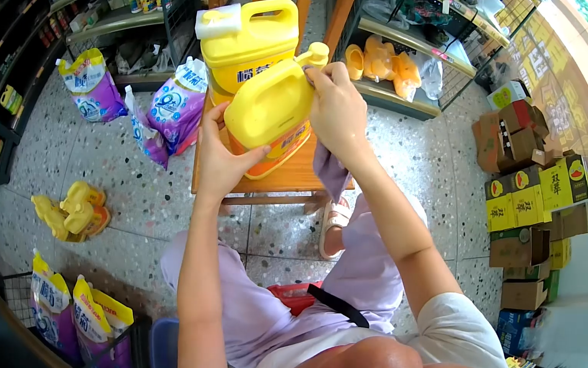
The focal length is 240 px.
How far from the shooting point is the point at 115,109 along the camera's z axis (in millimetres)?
854

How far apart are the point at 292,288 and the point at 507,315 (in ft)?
5.175

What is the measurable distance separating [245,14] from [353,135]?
27.1 centimetres

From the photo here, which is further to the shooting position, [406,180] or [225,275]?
[406,180]

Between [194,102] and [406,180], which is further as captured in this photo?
[406,180]

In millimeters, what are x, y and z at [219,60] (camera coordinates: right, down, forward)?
(-129, -208, 345)

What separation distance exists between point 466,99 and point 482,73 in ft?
1.235

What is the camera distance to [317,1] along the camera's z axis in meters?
1.312

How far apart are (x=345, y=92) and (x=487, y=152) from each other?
1.463 metres

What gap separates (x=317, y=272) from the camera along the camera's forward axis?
0.873 meters

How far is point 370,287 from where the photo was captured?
481 mm

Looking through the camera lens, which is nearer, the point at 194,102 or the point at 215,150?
the point at 215,150

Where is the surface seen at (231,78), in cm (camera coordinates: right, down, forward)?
(-11.6, -19.4, 39.2)

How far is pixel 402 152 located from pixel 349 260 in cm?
75.1

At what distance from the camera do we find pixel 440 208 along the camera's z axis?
1063 millimetres

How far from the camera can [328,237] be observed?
853mm

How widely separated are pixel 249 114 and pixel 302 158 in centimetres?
24.7

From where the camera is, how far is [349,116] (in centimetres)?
27.7

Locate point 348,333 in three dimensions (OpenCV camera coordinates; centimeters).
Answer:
(7.4, 20.8, 27.4)

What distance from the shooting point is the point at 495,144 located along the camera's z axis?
1.045m

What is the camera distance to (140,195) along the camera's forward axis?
2.725 feet

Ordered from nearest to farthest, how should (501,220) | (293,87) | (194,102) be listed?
(293,87) < (194,102) < (501,220)

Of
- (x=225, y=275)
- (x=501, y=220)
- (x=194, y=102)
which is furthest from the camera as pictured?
(x=501, y=220)
